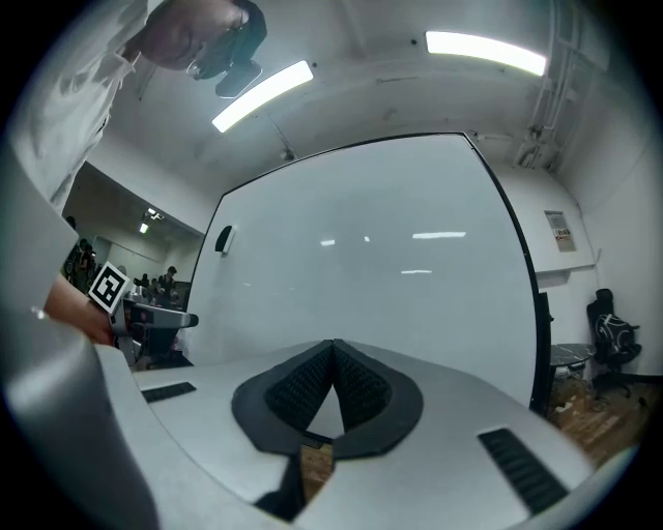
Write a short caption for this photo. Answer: Gripper facing a large whiteboard
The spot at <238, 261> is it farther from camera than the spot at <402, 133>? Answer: no
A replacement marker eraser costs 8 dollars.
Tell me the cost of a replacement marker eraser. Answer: A replacement marker eraser costs 8 dollars.
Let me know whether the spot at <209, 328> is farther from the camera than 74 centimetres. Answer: no
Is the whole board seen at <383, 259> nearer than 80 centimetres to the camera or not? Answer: yes
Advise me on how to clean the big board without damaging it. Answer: Wipe it gently with a soft, dry eraser or cloth and avoid anything abrasive that could scratch the surface.
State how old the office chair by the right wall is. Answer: The photo can't show how old the chair is.
